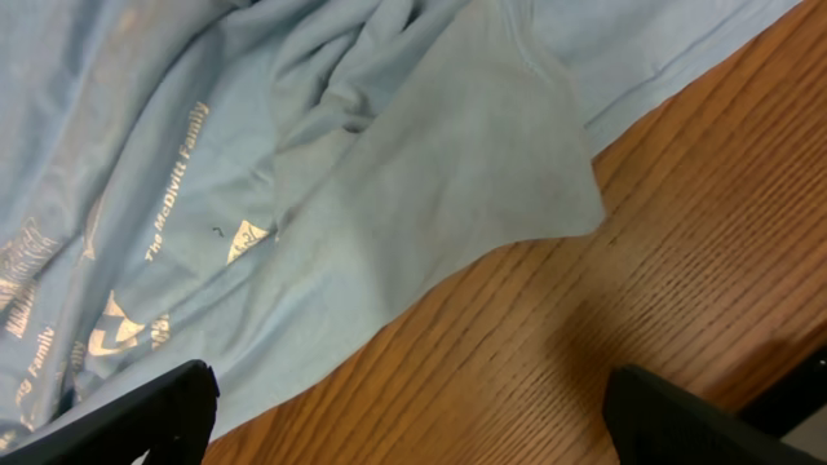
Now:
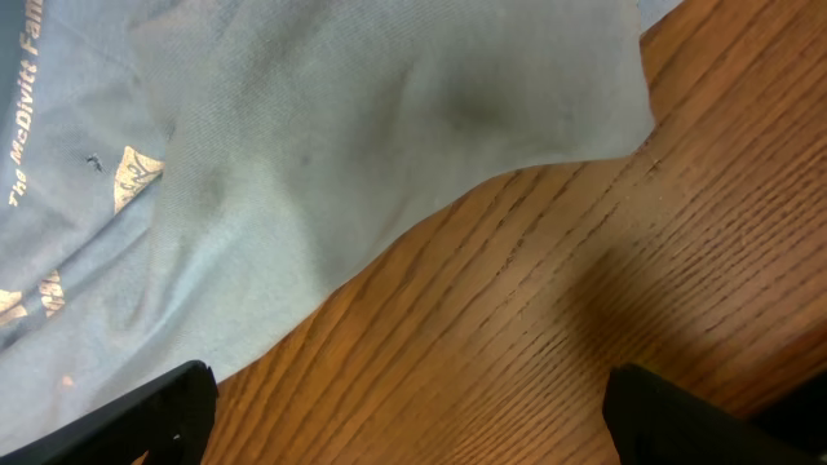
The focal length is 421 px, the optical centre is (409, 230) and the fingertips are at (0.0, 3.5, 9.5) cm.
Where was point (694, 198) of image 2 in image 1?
[642, 263]
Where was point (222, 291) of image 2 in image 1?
[303, 326]
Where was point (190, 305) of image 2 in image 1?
[275, 337]
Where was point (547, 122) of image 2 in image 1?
[534, 210]
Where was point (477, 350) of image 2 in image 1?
[488, 379]
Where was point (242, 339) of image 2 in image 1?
[311, 363]
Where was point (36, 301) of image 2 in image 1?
[147, 334]
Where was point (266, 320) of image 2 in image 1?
[331, 349]
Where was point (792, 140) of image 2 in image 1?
[703, 225]
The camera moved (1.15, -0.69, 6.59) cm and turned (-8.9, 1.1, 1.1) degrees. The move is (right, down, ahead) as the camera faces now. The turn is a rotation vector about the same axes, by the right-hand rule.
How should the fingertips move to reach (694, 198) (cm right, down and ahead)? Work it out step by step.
Same point in image 1: (642, 263)
Lens distortion: small
Without the rotation = (642, 263) rotated by (8.9, -1.1, -1.1) degrees = (632, 193)
Parallax in x = 632 - 694 = -62 px
Pixels from centre = 632 - 409 = 223 px
Depth = (focal length × move right - pixels from centre × move ahead) / parallax = (421 × 1.15 - 223 × 6.59) / (-62) = (484.15 - 1469.57) / (-62) = -985.42 / (-62) = 15.9 cm
Right of the camera = (x - centre x) × depth / focal length = (694 - 409) × 15.9 / 421 = 10.8 cm
Down from the camera = (y - centre y) × depth / focal length = (198 - 230) × 15.9 / 421 = -1.2 cm
Offset = (right, down, depth) - fingertips = (10.8, -1.2, 15.9) - (0.0, 3.5, 9.5) = (10.8, -4.7, 6.4) cm
Is that point where the fingertips would close? no
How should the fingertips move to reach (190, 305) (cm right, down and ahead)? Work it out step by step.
Same point in image 1: (275, 337)
Lens distortion: small
Without the rotation = (275, 337) rotated by (8.9, -1.1, -1.1) degrees = (271, 272)
Parallax in x = 271 - 190 = 81 px
Pixels from centre = 271 - 409 = -138 px
Depth = (focal length × move right - pixels from centre × move ahead) / parallax = (421 × 1.15 - (-138) × 6.59) / 81 = (484.15 - (-909.42)) / 81 = 1393.57 / 81 = 17.2 cm
Right of the camera = (x - centre x) × depth / focal length = (190 - 409) × 17.2 / 421 = -8.9 cm
Down from the camera = (y - centre y) × depth / focal length = (305 - 230) × 17.2 / 421 = 3.1 cm
Offset = (right, down, depth) - fingertips = (-8.9, 3.1, 17.2) - (0.0, 3.5, 9.5) = (-8.9, -0.4, 7.7) cm
Is that point where the fingertips would close? no
